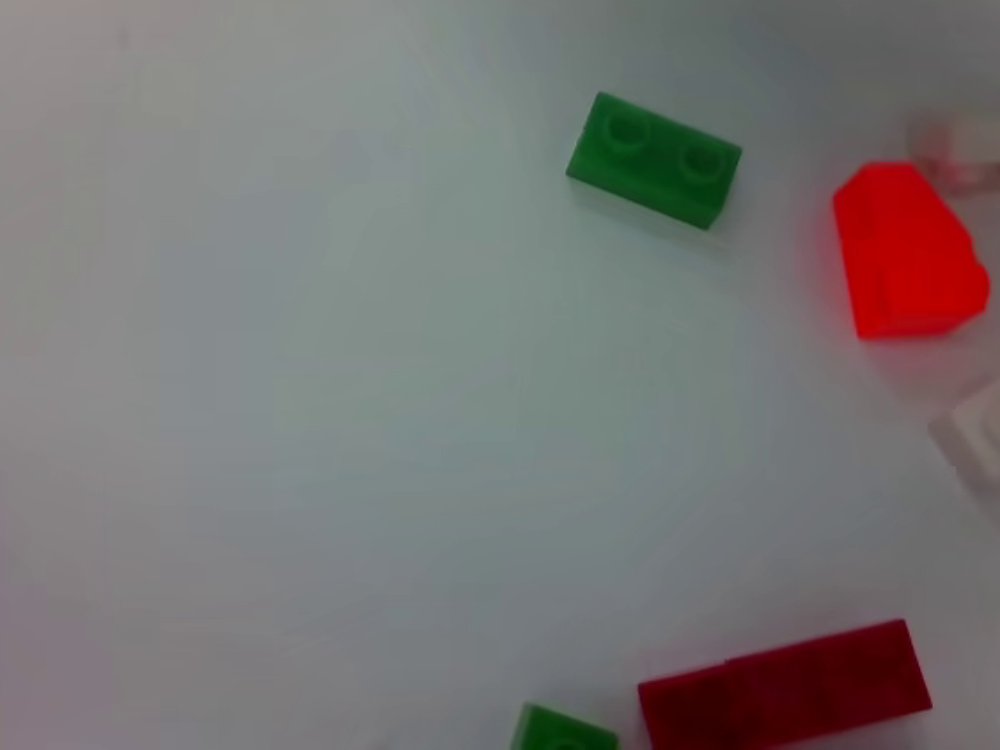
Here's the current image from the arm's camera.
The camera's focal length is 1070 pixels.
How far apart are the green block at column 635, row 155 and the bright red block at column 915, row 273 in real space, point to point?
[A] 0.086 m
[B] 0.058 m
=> B
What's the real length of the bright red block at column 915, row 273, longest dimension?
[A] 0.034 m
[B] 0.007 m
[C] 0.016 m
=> A
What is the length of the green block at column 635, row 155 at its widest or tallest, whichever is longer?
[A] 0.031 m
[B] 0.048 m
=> A
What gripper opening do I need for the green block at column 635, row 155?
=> 0.017 m.
